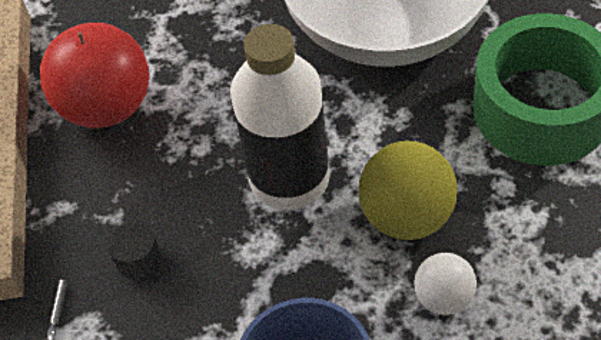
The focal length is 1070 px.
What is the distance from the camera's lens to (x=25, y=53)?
0.835 meters

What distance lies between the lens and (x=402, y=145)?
69.9 cm

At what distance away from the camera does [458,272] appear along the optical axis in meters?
0.668

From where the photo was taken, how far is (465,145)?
2.524 ft

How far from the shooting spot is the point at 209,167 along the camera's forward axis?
776mm

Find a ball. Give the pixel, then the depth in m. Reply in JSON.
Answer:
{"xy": [408, 190], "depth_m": 0.679}

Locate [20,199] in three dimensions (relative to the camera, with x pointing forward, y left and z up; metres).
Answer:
(0.758, 0.193, -0.020)

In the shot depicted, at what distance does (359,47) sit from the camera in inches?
29.83

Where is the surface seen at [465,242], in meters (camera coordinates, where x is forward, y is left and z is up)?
(0.724, -0.112, -0.049)

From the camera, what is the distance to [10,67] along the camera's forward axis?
0.809m

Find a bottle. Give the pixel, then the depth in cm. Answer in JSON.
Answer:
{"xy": [281, 120], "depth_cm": 66.7}

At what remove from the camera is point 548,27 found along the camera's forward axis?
30.11 inches
